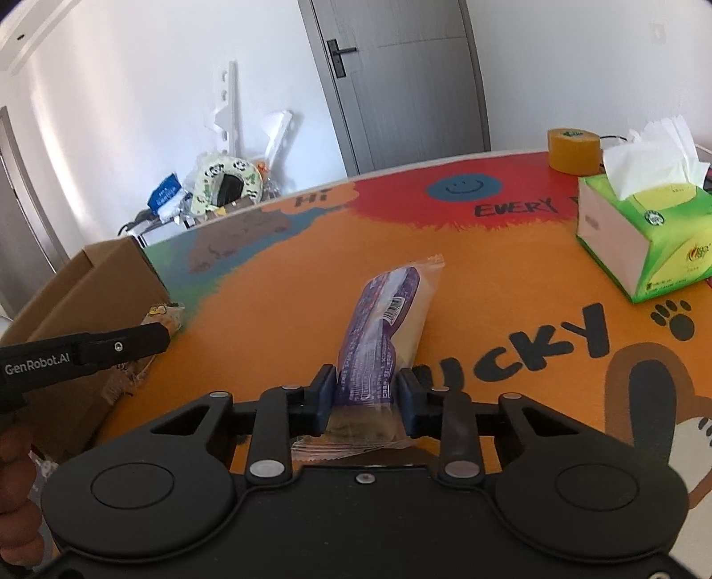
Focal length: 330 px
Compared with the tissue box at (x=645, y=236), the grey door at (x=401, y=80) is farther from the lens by 138 cm.
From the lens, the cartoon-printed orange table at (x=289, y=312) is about 27 cm away.
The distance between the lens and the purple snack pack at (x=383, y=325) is 14 cm.
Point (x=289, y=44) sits 137 cm from the camera.
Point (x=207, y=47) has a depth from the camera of 132 cm.
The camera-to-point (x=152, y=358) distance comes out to 26 cm.
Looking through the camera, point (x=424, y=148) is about 178 cm away.
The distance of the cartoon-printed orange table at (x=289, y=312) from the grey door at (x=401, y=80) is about 174 cm.
